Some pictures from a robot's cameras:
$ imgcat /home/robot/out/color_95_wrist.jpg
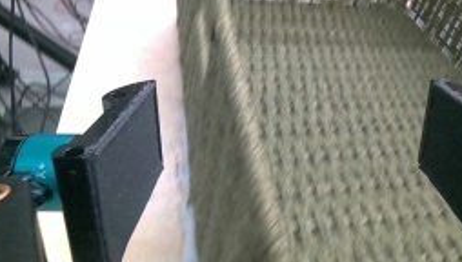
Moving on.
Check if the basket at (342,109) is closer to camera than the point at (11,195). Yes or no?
no
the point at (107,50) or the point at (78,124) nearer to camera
point at (78,124)
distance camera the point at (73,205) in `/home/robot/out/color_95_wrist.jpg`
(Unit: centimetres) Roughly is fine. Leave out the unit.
8
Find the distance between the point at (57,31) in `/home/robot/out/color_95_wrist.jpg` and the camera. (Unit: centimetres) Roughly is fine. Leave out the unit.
149
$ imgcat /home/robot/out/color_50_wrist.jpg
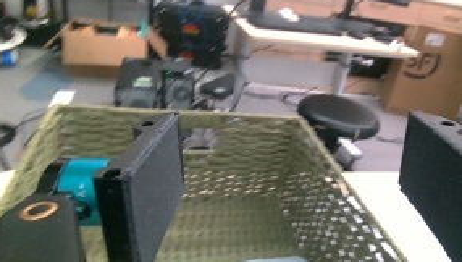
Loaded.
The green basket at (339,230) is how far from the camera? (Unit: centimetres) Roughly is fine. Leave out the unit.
30
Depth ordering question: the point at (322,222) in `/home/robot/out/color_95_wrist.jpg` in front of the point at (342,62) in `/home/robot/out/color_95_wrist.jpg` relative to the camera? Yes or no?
yes
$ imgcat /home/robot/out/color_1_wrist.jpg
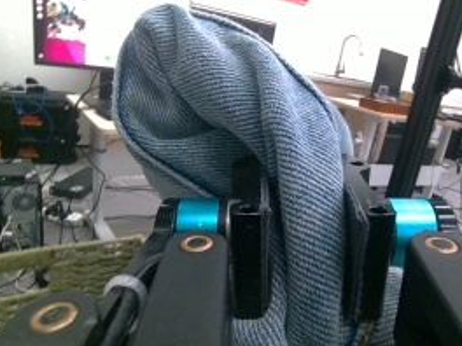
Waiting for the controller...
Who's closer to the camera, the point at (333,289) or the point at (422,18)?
point at (333,289)
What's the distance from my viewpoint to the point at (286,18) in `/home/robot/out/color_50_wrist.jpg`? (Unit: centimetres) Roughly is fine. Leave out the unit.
167
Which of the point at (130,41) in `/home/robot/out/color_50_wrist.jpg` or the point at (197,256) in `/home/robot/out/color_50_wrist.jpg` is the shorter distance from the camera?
point at (197,256) in `/home/robot/out/color_50_wrist.jpg`
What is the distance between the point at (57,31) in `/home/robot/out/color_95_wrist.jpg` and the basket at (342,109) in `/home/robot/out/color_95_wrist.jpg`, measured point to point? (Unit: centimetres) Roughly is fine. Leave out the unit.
143
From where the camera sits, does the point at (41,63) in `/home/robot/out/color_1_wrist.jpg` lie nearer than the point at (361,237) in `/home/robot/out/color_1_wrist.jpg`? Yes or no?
no
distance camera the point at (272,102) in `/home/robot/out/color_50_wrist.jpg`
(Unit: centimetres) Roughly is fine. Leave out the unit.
245
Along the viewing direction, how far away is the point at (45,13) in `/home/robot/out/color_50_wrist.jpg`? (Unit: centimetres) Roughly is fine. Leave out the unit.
274
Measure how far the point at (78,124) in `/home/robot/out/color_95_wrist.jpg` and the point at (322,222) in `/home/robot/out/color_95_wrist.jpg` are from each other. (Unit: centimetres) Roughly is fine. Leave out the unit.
19
